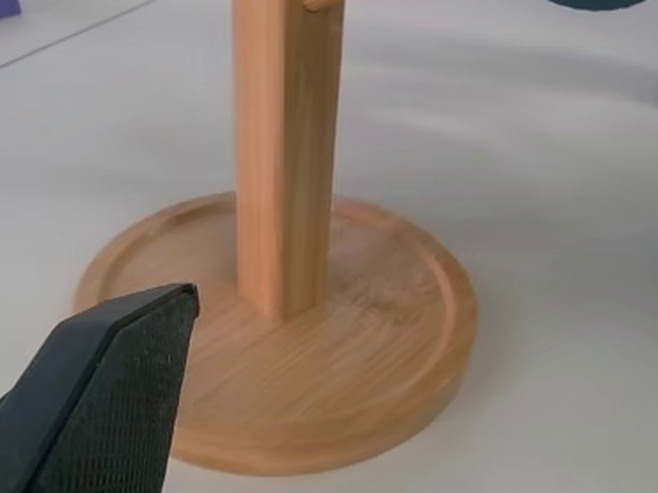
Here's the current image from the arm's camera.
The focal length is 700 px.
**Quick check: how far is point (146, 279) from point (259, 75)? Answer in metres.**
about 0.088 metres

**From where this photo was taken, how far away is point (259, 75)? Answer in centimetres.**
about 18.0 centimetres

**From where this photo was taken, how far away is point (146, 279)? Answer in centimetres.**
about 23.4 centimetres

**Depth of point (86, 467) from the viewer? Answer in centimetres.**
about 6.8 centimetres

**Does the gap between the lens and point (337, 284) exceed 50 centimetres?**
no

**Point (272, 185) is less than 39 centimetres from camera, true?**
yes

